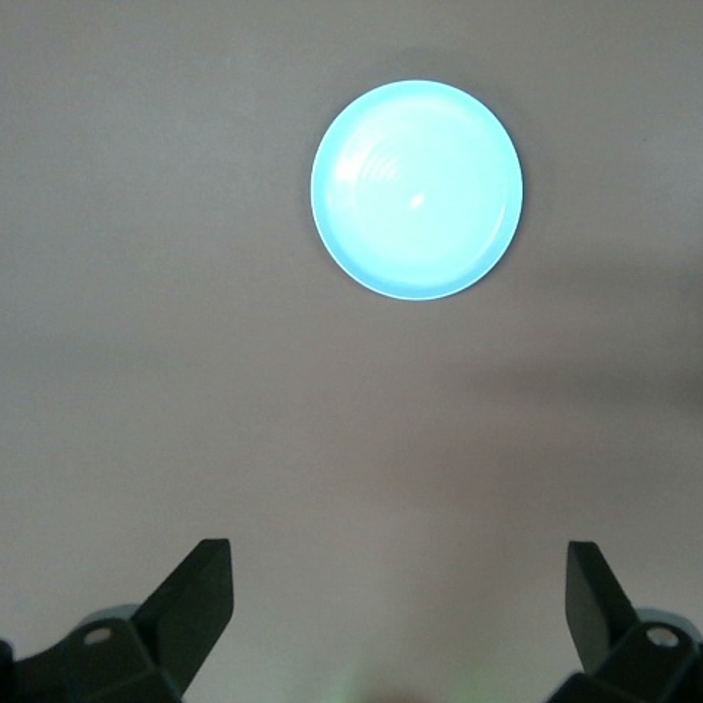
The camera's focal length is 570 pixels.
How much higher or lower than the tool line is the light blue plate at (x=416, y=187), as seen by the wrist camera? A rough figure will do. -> up: 18 centimeters
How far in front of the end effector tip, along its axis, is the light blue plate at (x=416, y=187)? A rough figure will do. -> 36 centimeters
